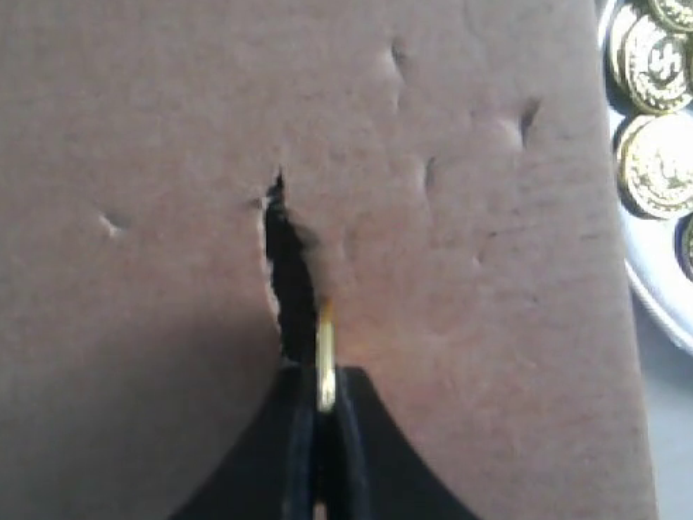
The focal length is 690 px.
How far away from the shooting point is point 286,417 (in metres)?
0.096

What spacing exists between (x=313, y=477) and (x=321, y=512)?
15 millimetres

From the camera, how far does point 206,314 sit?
133 mm

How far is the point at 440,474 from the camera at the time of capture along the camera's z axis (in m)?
0.141

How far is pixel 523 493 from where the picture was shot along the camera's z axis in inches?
5.64

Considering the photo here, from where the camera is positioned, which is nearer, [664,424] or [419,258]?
[419,258]

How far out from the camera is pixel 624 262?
14.0 centimetres

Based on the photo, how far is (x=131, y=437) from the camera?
13.5cm

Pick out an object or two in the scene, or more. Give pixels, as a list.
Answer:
- gold coin (326,357)

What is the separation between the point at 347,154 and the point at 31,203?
6.0 cm

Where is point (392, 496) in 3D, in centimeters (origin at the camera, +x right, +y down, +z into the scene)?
(0.5, 2.6, 7.9)

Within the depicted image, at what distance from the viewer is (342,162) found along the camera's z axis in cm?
13.1

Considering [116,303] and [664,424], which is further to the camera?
[664,424]

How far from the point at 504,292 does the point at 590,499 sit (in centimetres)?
4.6

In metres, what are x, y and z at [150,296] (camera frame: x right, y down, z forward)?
(-0.038, 0.007, 0.132)

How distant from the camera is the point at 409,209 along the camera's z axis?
0.133 meters

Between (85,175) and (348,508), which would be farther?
(85,175)

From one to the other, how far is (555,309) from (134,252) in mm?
82
